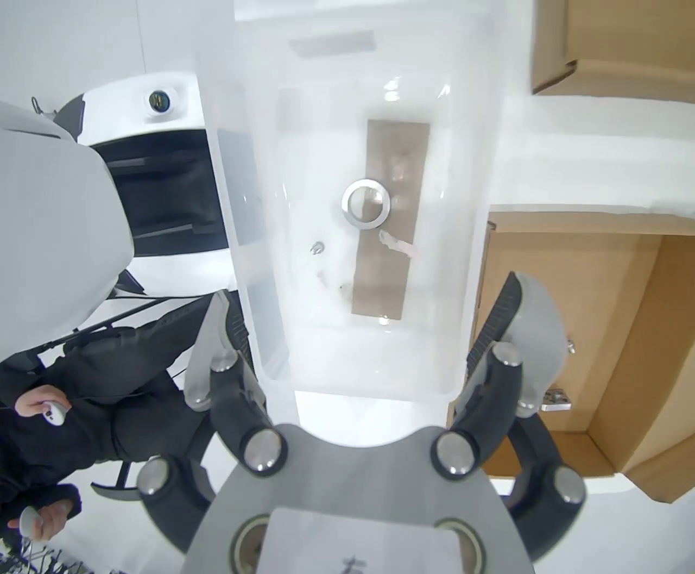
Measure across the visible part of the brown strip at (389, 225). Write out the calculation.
Real size ≈ 21.2 cm
Opposite edges: (381, 316), (399, 121)
Apparent size = √((399 - 381)² + (316 - 121)²) = 196 px
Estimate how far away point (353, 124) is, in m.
0.248
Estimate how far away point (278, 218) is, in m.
0.290
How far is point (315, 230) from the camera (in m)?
0.292
